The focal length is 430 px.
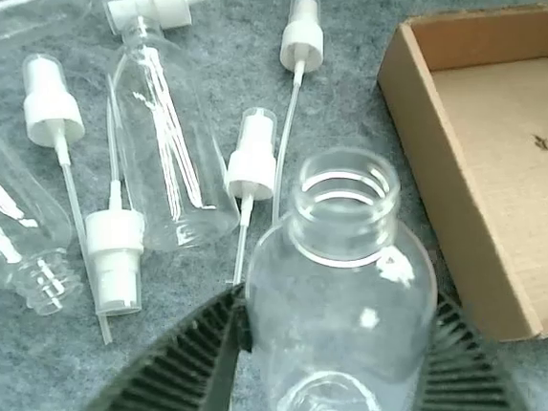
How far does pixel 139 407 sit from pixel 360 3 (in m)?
0.265

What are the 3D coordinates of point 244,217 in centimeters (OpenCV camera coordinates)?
(-1.4, 0.6, 20.4)

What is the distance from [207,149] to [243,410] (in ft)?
0.388

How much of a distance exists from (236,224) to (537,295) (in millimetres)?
151

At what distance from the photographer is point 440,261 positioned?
0.211 metres

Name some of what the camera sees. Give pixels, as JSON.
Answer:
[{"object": "uncapped bottle", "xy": [336, 272]}]

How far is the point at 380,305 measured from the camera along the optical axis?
0.099m

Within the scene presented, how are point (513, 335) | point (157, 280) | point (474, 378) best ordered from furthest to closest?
point (157, 280) → point (513, 335) → point (474, 378)

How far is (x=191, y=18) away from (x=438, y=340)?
226 mm

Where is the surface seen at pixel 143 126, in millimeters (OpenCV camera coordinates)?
(-61, -37, 206)

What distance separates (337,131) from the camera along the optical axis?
0.769 ft

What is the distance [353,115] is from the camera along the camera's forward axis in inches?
9.44

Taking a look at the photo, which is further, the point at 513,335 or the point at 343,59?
the point at 343,59

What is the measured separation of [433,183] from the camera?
0.677 ft

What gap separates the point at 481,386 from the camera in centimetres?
8.3

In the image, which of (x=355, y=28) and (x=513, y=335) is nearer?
(x=513, y=335)

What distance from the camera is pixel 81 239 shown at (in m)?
0.196

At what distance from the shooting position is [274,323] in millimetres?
108
